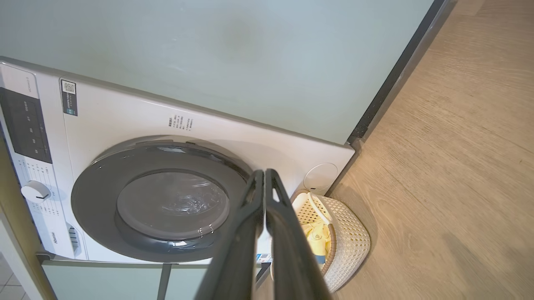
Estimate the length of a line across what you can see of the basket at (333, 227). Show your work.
Real size ≈ 19.9 cm
Edge pixels: (320, 196), (353, 273)
Apparent size = √((353 - 320)² + (273 - 196)²) = 84 px
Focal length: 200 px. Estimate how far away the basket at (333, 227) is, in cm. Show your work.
Depth = focal length · real size / apparent size = 200 · 19.9 / 84 = 47.4 cm
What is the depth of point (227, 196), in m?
0.59
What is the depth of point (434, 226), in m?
0.39
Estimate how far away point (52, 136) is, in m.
0.38
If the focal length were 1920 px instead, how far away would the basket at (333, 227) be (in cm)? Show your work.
Depth = focal length · real size / apparent size = 1920 · 19.9 / 84 = 454.9 cm
